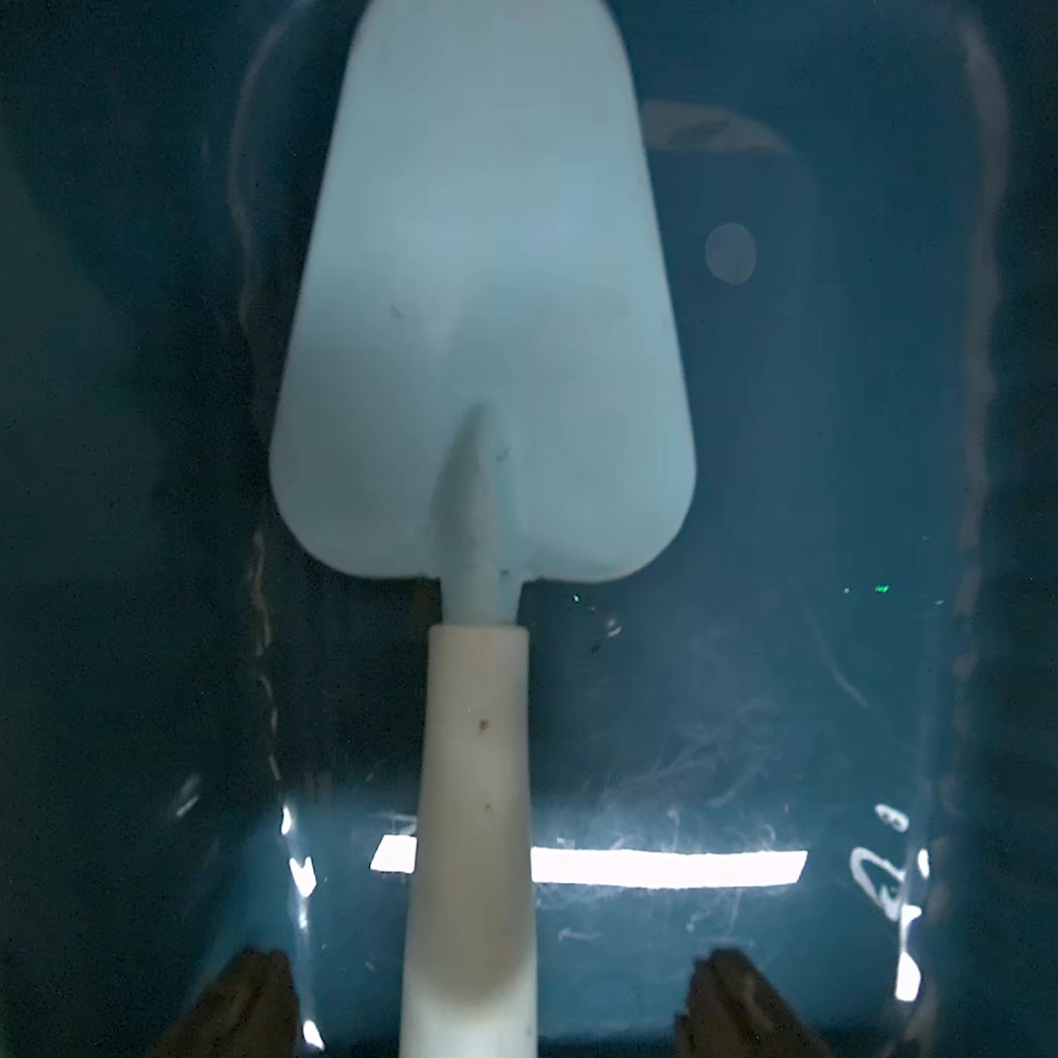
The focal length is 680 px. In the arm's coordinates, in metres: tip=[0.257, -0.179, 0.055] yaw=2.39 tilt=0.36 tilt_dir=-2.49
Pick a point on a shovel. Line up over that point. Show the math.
Shovel: pixel (481, 309)
Spot straight below the gripper: (490, 962)
Gap right in the image ≈ 0.000 m
Gap up in the image ≈ 0.093 m
Image right, in the arm's axes = (cos(yaw), sin(yaw)) = (cos(2.39), sin(2.39)) = (-0.731, 0.683)
Image up, in the arm's axes = (-sin(yaw), cos(yaw)) = (-0.683, -0.731)
Move = gap right * image right + gap up * image up = 0.000 * (-0.731, 0.683) + 0.093 * (-0.683, -0.731) = (-0.064, -0.068) m
Goal = tip + move = (0.257, -0.179) + (-0.064, -0.068) = (0.193, -0.247) m
Distance to move = sqrt((-0.064)^2 + (-0.068)^2) = 0.093 m
Lined up to begin with (within 0.02 m)? 0.093 >= 0.02, so no
